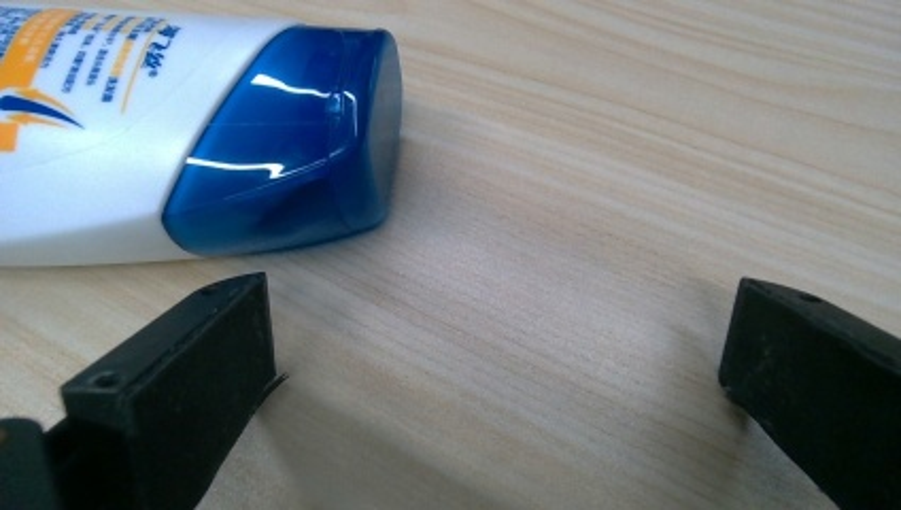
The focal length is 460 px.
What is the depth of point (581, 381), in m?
0.095
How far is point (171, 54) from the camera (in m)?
0.089
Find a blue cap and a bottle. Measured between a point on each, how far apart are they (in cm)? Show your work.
Blue cap: pixel (283, 185), depth ~ 8.7 cm
Bottle: pixel (200, 128), depth ~ 8.5 cm
Offset in the image plane ~ 1.8 cm
Depth offset = 8.7 - 8.5 = 0.2 cm
Distance = sqrt(offset in the image plane**2 + depth offset**2) = sqrt(1.8**2 + 0.2**2) = 1.8 cm
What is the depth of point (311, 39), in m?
0.093
